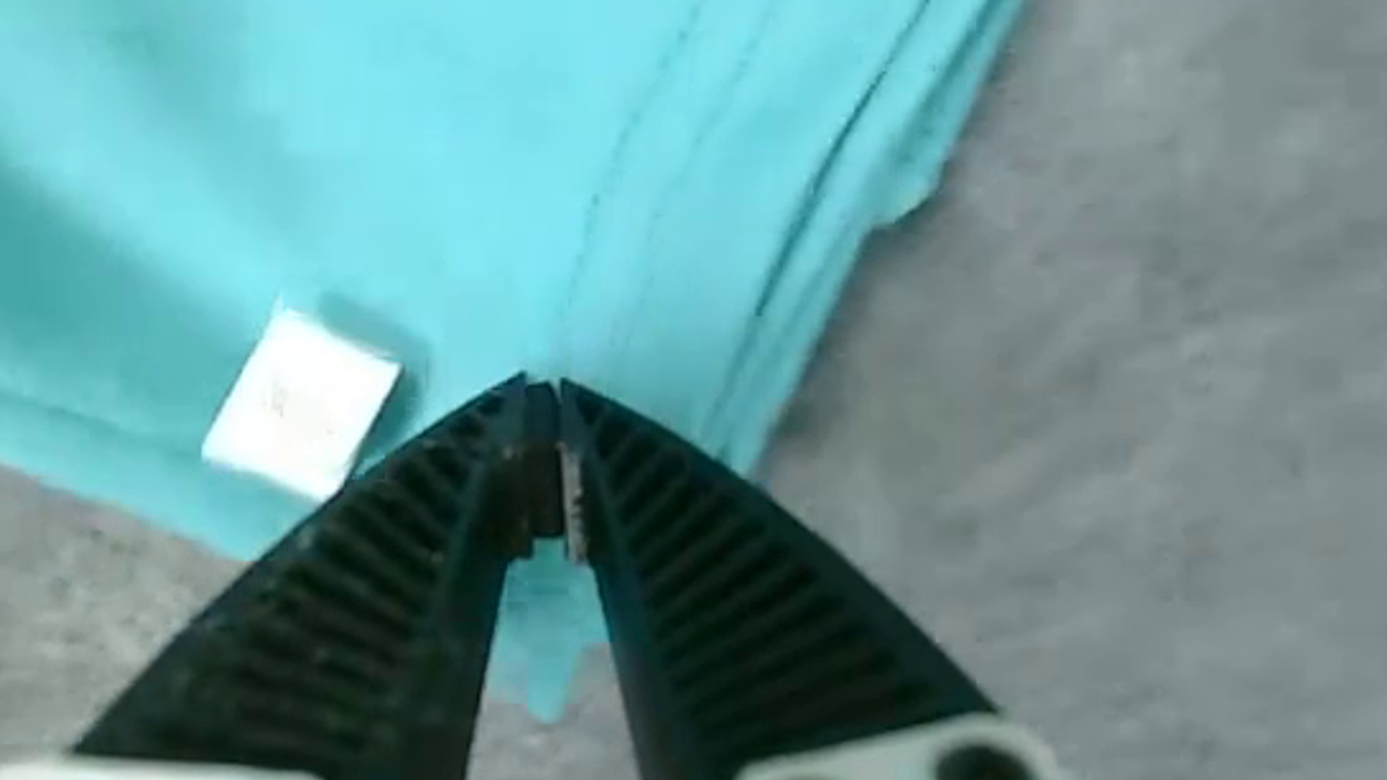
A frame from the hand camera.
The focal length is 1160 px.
Input: Find the depth of the small white label. Give it in cm.
Output: 14.7 cm from the camera.
Input: Can the hand, opened 0.7 cm, get around the small white label? (yes/no)
Output: No
